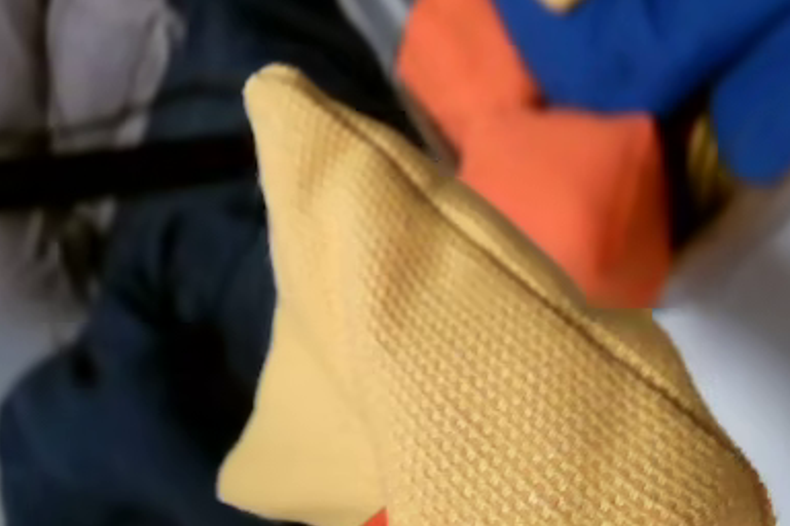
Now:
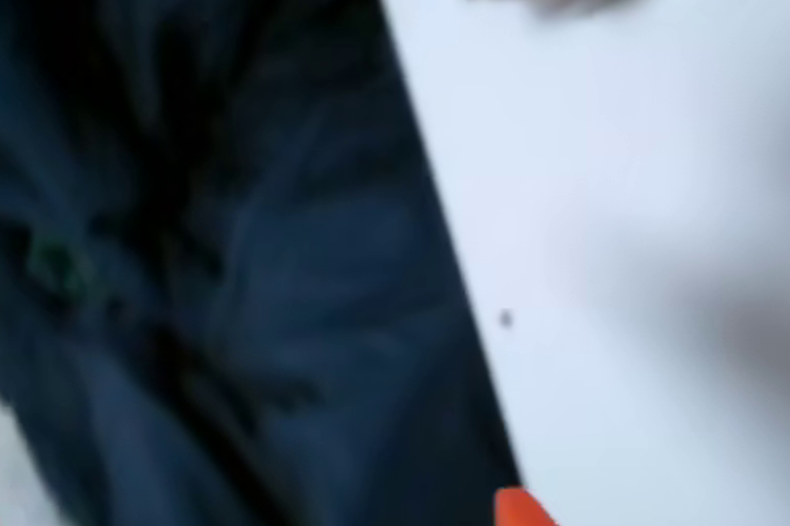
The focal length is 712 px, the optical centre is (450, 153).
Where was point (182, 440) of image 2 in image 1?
out of view
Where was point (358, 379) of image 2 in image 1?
out of view
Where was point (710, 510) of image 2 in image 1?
out of view
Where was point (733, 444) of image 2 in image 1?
out of view
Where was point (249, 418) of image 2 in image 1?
out of view
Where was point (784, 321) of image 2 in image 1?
out of view
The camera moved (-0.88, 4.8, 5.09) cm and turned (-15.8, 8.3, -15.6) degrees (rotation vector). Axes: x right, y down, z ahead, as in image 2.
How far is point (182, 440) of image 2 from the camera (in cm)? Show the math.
Same point in image 1: out of view, so can't triangulate
Depth by eye ≈ 58.8 cm
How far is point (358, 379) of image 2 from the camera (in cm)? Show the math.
Same point in image 1: out of view, so can't triangulate
Depth by eye ≈ 47.0 cm
